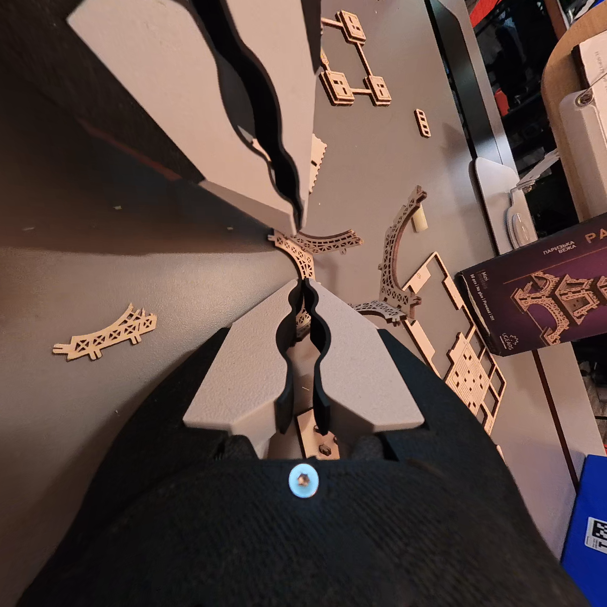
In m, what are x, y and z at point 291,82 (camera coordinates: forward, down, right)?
(0.088, -0.076, -0.004)

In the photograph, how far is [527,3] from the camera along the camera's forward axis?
3.875ft

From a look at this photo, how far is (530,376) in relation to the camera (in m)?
0.316

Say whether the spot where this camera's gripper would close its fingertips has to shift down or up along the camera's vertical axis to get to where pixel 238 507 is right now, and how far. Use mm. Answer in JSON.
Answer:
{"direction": "down", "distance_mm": 51}

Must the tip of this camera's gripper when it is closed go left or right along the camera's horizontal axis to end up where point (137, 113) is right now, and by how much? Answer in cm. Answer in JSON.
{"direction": "left", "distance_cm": 4.3}

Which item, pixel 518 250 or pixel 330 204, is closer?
pixel 330 204

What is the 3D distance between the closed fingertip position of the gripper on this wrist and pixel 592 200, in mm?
282

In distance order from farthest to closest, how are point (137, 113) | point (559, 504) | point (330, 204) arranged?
1. point (559, 504)
2. point (330, 204)
3. point (137, 113)

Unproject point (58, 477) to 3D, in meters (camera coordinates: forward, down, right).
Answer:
(0.088, 0.060, -0.084)

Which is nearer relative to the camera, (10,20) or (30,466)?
(10,20)

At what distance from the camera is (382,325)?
189 millimetres

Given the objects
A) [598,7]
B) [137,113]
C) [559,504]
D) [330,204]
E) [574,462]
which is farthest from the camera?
[574,462]

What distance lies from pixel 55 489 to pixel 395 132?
331 millimetres

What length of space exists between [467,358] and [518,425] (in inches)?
4.67

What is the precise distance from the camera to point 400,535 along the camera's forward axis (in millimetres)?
43

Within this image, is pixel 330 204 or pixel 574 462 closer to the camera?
pixel 330 204

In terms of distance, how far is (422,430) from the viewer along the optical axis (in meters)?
0.063

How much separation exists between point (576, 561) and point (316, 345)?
0.404 m

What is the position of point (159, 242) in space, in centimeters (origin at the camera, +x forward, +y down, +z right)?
(11.8, -2.8, -6.7)

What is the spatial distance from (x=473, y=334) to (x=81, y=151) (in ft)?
1.052

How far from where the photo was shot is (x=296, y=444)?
0.448 ft

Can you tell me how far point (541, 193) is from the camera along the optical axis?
57.68 inches

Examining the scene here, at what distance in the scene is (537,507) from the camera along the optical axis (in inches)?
10.47

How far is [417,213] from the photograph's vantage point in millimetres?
231

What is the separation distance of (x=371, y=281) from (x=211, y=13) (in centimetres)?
15.7

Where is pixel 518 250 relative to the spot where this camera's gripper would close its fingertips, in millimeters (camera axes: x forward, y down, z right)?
(81, -34, 197)

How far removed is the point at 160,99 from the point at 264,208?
49 mm
